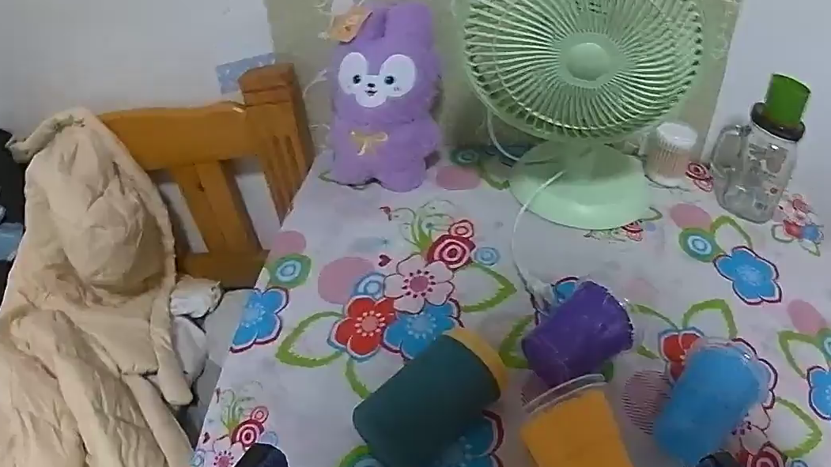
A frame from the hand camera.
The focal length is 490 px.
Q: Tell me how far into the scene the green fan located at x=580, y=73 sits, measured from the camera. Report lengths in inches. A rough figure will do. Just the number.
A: 14
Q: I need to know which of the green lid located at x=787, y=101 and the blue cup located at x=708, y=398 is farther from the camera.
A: green lid
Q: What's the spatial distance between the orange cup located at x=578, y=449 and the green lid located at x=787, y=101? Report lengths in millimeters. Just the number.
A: 450
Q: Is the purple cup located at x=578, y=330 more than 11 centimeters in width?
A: no
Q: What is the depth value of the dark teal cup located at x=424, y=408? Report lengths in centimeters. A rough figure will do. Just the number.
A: 33
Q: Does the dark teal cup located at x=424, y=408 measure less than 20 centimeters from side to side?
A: yes
